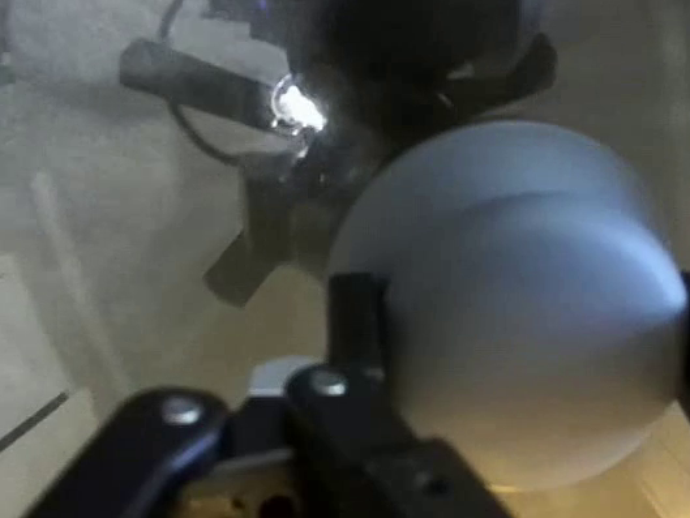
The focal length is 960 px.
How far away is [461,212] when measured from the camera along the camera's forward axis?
6.33 inches

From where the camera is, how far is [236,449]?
0.119 m

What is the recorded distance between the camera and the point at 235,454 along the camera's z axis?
117mm

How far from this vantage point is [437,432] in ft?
0.520

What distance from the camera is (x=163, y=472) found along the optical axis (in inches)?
4.15

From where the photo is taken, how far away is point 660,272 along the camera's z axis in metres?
0.155

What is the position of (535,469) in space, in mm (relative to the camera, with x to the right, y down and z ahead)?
(32, 35, 160)

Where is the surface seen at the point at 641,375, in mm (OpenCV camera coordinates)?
(48, 19, 156)

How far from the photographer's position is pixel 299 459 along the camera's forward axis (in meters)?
0.118

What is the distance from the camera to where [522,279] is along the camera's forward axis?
15.4 centimetres

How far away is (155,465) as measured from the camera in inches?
4.18

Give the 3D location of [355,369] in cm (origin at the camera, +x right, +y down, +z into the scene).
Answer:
(0.1, 1.5, 12.9)
